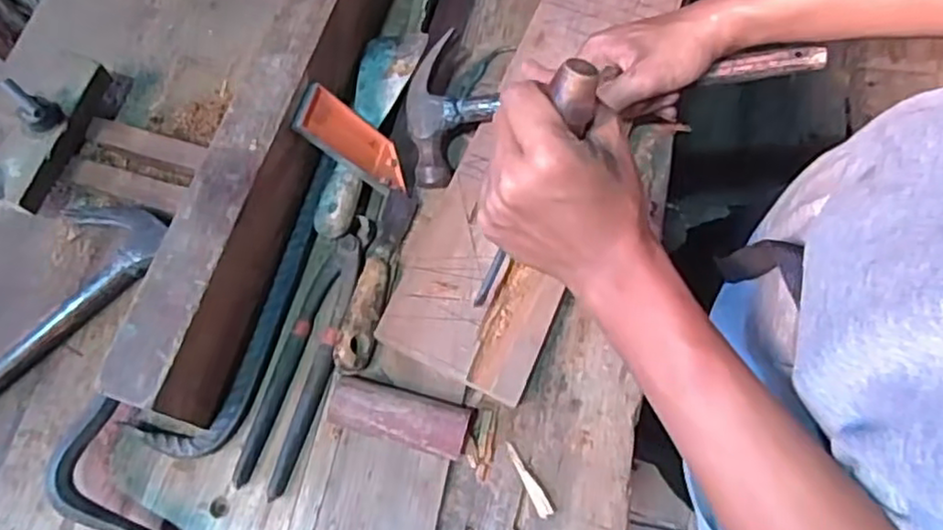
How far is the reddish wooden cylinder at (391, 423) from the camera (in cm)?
49.7
